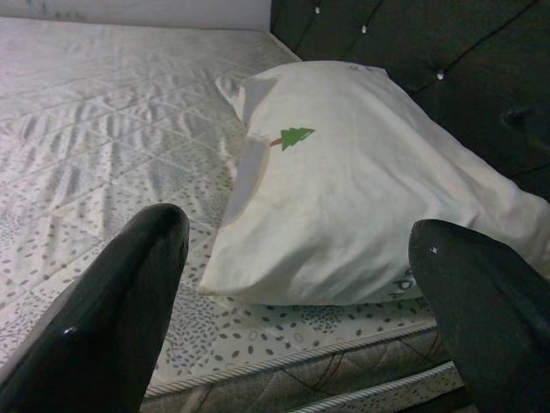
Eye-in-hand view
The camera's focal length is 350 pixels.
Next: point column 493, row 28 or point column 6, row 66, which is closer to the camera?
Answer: point column 493, row 28
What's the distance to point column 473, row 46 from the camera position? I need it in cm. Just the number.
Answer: 57.6
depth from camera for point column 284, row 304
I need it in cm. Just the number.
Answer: 38.7
